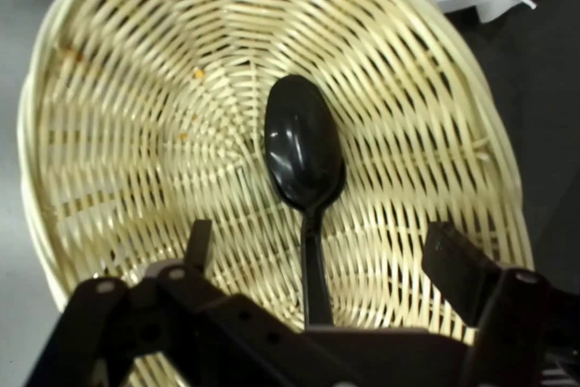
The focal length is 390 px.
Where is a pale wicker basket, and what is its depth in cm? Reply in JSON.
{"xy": [412, 101], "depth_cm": 14.7}
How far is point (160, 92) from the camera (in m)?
0.17
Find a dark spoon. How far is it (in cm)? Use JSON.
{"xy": [304, 160], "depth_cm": 17.2}
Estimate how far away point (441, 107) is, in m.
0.14
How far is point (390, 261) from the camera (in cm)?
18.4
